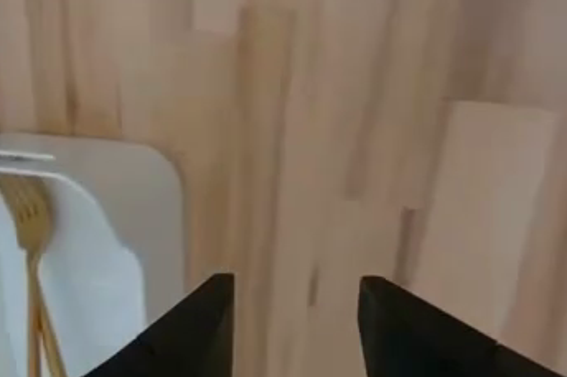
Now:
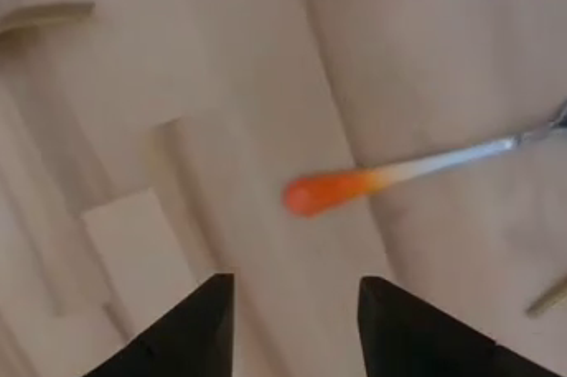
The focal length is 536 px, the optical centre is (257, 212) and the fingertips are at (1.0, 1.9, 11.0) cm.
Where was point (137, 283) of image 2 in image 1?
[459, 204]
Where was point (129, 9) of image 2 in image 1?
out of view
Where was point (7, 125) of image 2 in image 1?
out of view
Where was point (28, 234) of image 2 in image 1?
[377, 93]
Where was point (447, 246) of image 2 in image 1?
out of view
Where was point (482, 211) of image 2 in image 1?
out of view
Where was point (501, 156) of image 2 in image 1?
out of view
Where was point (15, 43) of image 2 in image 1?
out of view
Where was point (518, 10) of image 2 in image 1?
out of view
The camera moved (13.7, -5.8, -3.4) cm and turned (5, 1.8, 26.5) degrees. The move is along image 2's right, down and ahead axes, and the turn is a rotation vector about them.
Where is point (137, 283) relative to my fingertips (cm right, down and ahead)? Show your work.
In image 1: (459, 204)
Lens distortion: small
With the camera's turn undone = (459, 204) rotated by (-5, -1.8, -26.5) degrees = (426, 165)
Shift in x = 426 − 137 = 289 px
Pixels from centre = 426 − 257 = 169 px
Depth = (focal length × move right − pixels from centre × move ahead) ÷ shift = (536 × 13.7 − 169 × (-3.4)) ÷ 289 = (7343.2 − (-574.6)) ÷ 289 = 7917.8 ÷ 289 = 27.4 cm
Right of the camera = (x − centre x) × depth ÷ focal length = (137 − 257) × 27.4 ÷ 536 = -6.1 cm
Down from the camera = (y − centre y) × depth ÷ focal length = (283 − 212) × 27.4 ÷ 536 = 3.6 cm
From the fingertips = (right, down, depth) − fingertips = (-6.1, 3.6, 27.4) − (1.0, 1.9, 11.0) = (-7.1, 1.7, 16.4) cm
Between the fingers? no
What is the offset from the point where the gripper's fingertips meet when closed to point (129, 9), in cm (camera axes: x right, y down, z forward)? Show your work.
In image 1: out of view, so can't triangulate
Estimated depth ≈ 22.6 cm
Right of the camera = (x − centre x) × depth ÷ focal length = (129 − 257) × 22.6 ÷ 536 = -5.4 cm
Down from the camera = (y − centre y) × depth ÷ focal length = (9 − 212) × 22.6 ÷ 536 = -8.6 cm
From the fingertips = (right, down, depth) − fingertips = (-5.4, -8.6, 22.6) − (1.0, 1.9, 11.0) = (-6.4, -10.5, 11.6) cm
Between the fingers? no
